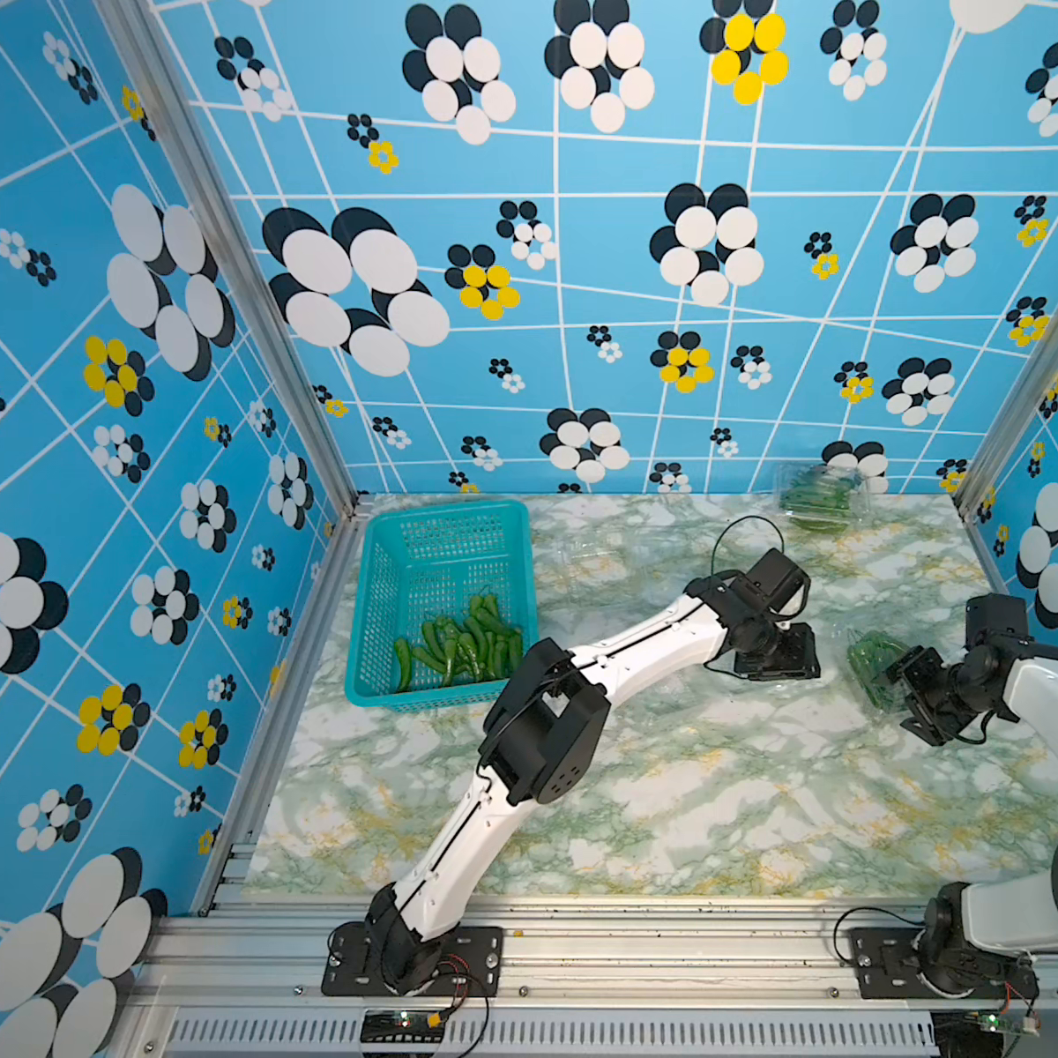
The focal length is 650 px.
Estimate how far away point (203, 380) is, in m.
0.860
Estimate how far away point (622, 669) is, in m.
0.597
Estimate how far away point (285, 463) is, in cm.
106.7
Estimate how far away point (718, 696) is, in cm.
96.3
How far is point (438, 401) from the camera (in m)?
1.111
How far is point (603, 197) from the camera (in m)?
0.864
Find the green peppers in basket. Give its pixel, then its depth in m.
(446, 646), 0.968 m
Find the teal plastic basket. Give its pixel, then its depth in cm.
(440, 582), 111.2 cm
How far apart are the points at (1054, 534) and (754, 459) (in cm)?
49.4
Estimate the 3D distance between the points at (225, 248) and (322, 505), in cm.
45.8
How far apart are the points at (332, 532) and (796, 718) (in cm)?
89.9
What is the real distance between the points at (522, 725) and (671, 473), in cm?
73.9
